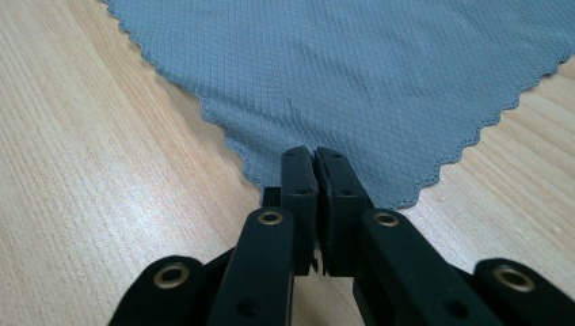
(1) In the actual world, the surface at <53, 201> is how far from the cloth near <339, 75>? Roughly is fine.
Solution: Roughly 13 cm in a straight line.
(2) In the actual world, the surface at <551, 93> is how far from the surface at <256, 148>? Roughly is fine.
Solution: Roughly 14 cm in a straight line.
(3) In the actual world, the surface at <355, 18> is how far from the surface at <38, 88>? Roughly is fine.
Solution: Roughly 15 cm in a straight line.
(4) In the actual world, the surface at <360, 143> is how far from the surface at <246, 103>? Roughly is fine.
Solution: Roughly 5 cm in a straight line.
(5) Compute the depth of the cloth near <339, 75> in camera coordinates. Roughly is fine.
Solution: 13 cm.
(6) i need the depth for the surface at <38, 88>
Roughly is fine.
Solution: Maybe 13 cm.
